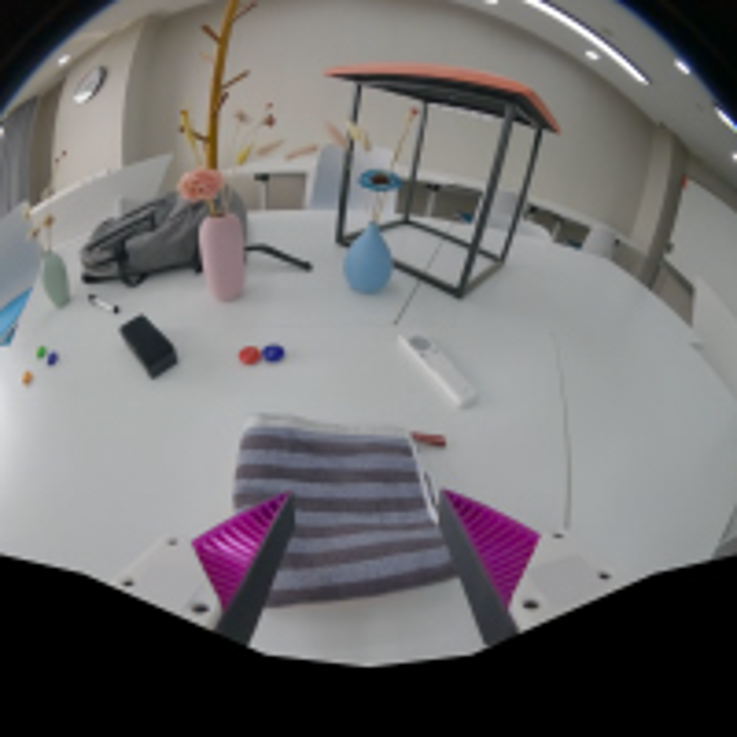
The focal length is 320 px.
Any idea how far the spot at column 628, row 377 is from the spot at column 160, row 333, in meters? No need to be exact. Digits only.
0.87
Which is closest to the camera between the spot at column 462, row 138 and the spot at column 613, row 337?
spot at column 613, row 337
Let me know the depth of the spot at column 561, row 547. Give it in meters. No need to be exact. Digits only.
0.08
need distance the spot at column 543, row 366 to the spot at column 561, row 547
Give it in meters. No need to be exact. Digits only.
0.48
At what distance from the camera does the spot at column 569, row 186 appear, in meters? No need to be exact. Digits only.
2.23
